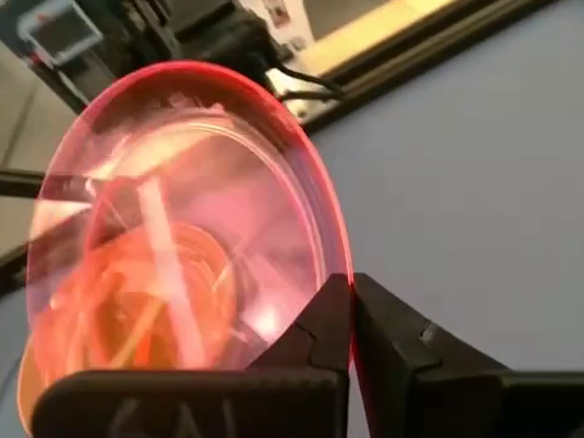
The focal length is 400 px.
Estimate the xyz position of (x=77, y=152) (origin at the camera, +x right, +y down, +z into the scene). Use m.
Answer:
(-0.086, -0.026, 0.160)

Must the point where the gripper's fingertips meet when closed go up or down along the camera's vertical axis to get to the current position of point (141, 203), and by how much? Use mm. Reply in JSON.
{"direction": "up", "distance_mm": 25}

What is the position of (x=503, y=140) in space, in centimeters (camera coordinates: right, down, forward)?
(17.6, -6.5, 31.8)

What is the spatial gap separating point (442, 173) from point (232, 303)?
0.793 ft

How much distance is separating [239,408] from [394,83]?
424 mm

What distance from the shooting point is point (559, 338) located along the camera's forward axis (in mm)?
218

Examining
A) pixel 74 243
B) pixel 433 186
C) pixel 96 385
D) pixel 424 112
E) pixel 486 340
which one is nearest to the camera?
pixel 96 385

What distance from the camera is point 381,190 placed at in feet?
1.105

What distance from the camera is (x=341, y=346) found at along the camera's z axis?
65 millimetres

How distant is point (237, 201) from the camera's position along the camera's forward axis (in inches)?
5.79

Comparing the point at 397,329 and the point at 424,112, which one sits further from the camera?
the point at 424,112

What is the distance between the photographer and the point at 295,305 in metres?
0.135

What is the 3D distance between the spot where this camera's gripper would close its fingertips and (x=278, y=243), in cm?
3.8

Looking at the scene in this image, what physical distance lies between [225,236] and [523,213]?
22.8 cm

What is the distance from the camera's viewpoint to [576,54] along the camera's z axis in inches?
13.51

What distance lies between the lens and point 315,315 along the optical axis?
77 mm

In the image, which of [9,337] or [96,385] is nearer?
[96,385]

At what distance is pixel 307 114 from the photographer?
1.351ft

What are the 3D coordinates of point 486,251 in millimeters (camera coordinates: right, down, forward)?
(136, 23, 267)

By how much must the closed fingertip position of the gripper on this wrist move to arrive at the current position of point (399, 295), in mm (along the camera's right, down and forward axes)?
(61, 35, 164)

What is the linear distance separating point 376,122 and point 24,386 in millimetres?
370

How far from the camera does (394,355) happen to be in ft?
0.212

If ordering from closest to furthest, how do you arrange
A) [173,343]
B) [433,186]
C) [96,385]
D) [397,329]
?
[96,385]
[397,329]
[173,343]
[433,186]

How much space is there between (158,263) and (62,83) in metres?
2.546

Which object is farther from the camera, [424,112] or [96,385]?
[424,112]

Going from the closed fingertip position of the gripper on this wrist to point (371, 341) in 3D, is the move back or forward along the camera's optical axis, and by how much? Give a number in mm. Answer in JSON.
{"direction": "back", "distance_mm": 30}

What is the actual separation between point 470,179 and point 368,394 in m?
0.267
